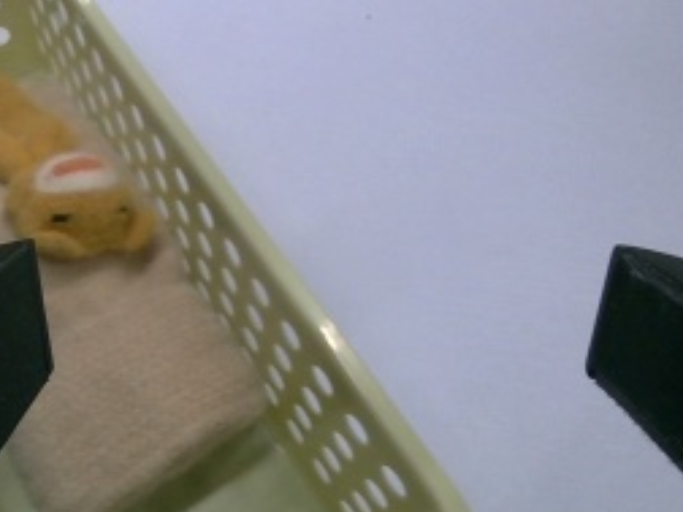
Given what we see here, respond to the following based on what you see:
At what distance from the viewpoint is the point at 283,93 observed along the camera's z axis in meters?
0.301

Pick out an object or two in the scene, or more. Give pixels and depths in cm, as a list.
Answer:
- small orange plush animal [39, 172]: 17.8 cm
- grey-blue mat [521, 131]: 31.7 cm
- cream knitted sock [128, 375]: 16.8 cm

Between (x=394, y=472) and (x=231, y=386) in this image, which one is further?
(x=231, y=386)

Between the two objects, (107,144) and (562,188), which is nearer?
(107,144)

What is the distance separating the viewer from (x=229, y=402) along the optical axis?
171 mm

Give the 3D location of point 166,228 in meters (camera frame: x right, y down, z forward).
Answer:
(-0.063, -0.010, 0.206)

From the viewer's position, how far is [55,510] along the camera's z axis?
0.154 metres

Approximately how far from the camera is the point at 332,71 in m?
0.316

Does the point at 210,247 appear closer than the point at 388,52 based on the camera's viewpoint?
Yes

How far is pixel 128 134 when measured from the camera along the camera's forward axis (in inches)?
8.12

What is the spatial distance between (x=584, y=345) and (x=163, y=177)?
0.600 feet

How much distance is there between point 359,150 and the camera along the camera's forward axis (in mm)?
289

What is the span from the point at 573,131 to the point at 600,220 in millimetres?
57

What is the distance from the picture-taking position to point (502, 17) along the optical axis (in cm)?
36.7

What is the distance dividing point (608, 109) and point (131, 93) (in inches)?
10.26

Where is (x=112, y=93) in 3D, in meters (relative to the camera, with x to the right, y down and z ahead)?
(-0.081, -0.058, 0.203)

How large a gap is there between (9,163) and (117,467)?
4.29 inches

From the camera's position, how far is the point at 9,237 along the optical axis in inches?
7.03
